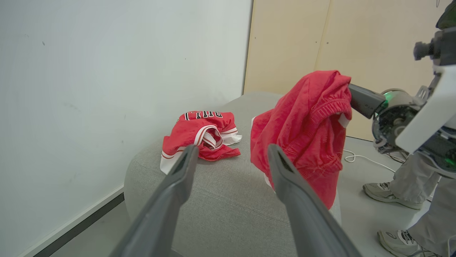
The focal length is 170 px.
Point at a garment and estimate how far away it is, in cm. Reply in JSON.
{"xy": [303, 126], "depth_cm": 20.7}
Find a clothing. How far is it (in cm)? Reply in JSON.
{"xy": [417, 177], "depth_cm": 71.1}
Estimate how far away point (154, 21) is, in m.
0.65
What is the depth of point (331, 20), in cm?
122.2
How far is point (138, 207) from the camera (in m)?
0.45
